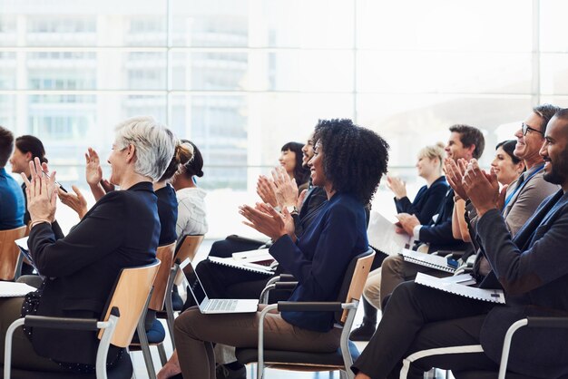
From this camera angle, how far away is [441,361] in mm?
2412

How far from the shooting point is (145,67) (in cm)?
1071

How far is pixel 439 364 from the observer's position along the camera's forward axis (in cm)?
242

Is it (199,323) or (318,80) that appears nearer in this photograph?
(199,323)

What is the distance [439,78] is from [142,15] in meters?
4.19

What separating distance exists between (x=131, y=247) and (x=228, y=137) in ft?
30.1

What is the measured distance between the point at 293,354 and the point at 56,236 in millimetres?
1943

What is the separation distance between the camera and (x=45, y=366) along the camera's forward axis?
2.38 m

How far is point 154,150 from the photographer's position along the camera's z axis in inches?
106

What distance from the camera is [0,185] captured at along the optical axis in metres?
4.21

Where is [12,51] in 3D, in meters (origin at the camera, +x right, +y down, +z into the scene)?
(-3.70, -1.88, 10.51)

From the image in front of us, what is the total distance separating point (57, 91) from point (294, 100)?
10.2 feet

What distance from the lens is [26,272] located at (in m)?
4.65

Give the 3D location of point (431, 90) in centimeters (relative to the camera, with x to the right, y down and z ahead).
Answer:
(202, -136, 1055)

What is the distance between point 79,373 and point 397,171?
27.9 feet

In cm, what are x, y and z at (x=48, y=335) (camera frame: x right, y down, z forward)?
(-72, 45, 236)

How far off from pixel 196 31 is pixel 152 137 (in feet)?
27.6

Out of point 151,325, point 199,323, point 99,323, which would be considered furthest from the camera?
point 151,325

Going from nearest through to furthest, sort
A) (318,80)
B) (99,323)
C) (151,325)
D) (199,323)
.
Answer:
(99,323), (199,323), (151,325), (318,80)

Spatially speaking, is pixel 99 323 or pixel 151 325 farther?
pixel 151 325

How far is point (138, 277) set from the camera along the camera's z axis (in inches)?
93.7

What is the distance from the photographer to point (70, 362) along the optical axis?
2363 millimetres
